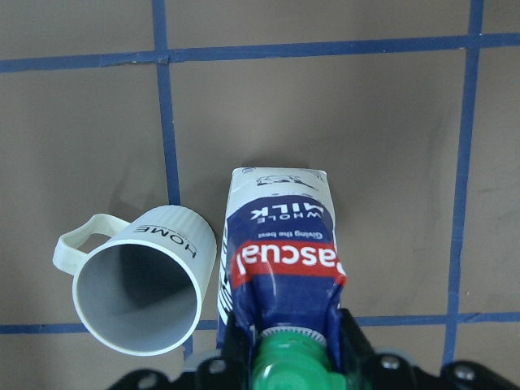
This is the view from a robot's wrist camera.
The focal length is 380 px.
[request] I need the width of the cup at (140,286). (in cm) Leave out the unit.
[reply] 9.1
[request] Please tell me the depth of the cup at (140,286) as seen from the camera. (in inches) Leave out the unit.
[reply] 12.4
